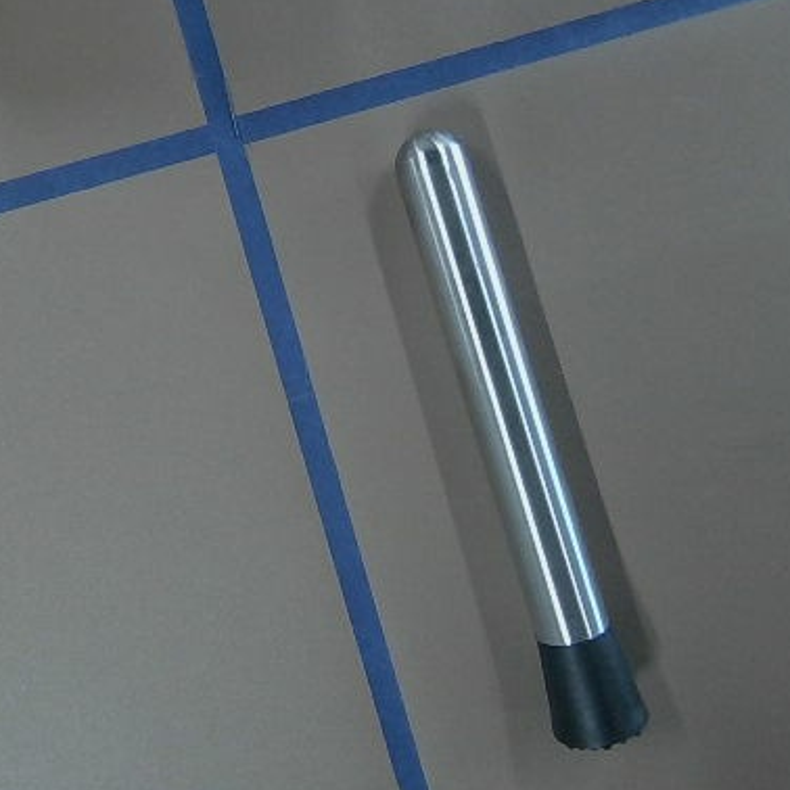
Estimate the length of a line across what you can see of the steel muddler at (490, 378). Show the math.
Real span ≈ 21.0 cm
Edges: (414, 139), (608, 746)
Apparent span = sqrt((608 - 414)^2 + (746 - 139)^2) = 637 px
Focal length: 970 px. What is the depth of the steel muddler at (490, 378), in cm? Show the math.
Distance from the camera = focal length * real span / apparent span = 970 * 21.0 / 637 = 32.0 cm
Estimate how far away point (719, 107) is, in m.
0.330
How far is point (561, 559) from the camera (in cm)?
32.1
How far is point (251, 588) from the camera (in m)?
0.339
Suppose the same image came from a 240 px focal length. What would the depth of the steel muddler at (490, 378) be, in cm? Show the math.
Distance from the camera = focal length * real span / apparent span = 240 * 21.0 / 637 = 7.9 cm
